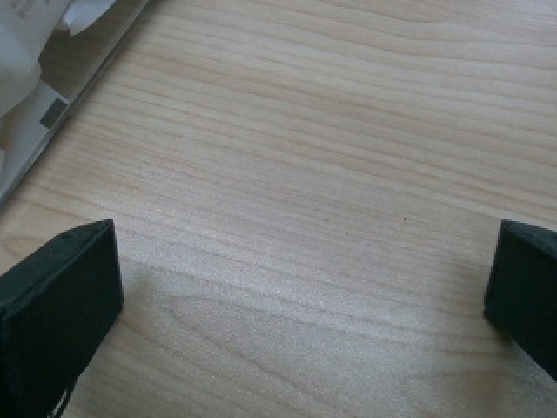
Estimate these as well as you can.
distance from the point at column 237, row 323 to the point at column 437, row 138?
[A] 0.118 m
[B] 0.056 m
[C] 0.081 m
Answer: C
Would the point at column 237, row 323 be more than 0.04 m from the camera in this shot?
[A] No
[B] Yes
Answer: B
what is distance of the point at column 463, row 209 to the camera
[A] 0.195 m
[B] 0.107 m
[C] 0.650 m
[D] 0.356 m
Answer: B
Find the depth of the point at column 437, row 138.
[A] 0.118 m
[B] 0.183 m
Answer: A
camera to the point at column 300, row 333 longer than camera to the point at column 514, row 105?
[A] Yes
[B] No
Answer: B
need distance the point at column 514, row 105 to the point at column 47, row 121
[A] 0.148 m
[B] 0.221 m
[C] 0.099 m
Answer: A
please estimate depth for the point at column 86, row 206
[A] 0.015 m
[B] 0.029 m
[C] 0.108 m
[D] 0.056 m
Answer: C
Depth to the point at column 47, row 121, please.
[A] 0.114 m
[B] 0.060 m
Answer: A
